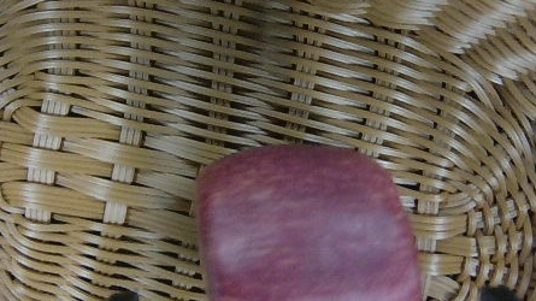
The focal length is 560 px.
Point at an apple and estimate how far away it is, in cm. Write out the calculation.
Pixel: (308, 254)
Edges: (206, 281), (414, 246)
Size in the image = √((414 − 206)² + (281 − 246)²) = 211 px
Actual size ≈ 6.7 cm
Distance = focal length × actual size ÷ size in the image = 560 × 6.7 ÷ 211 = 17.8 cm
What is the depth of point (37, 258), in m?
0.235
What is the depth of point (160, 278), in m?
0.236
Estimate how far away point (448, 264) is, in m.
0.230
